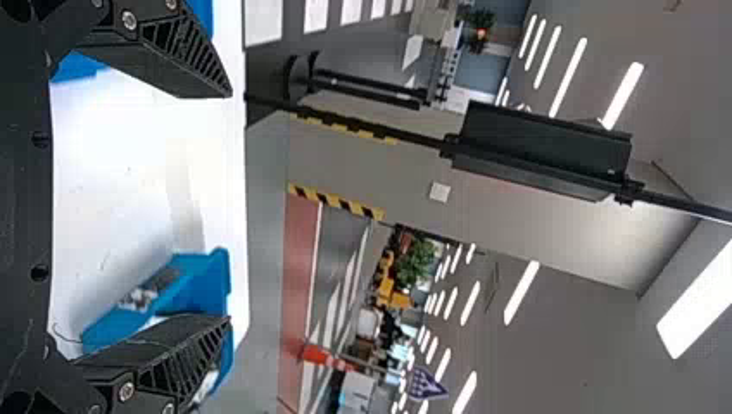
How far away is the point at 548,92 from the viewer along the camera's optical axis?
6890 mm

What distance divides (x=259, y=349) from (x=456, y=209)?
2.23 m

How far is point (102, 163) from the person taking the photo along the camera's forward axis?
1.406 ft

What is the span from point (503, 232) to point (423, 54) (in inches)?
282.15

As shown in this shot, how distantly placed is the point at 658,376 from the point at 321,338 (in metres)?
4.55

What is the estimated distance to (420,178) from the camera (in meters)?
2.64

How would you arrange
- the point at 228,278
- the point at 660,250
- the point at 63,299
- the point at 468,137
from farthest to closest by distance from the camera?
the point at 660,250 > the point at 468,137 > the point at 228,278 > the point at 63,299

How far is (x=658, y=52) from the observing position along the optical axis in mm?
3340

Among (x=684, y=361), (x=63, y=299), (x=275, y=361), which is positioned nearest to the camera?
(x=63, y=299)

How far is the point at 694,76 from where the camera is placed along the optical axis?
8.965 ft

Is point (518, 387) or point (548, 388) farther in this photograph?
point (518, 387)

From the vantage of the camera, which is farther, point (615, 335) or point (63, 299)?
point (615, 335)

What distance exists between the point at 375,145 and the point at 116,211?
2222 mm

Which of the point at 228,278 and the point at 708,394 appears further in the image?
the point at 708,394

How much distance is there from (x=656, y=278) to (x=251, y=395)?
352.4 centimetres

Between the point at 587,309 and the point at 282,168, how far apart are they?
9.462 ft

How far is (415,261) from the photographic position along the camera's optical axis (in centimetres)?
1153.8

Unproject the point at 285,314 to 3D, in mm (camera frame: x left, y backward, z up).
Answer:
(851, -3933, -1154)

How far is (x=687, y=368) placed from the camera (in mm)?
2027

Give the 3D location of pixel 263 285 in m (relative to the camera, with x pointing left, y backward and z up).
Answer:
(0.858, -3.106, -0.666)

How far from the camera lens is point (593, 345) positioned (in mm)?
3007

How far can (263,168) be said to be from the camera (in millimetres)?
2523

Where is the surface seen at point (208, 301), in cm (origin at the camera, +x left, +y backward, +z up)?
(28.3, -66.5, -17.1)
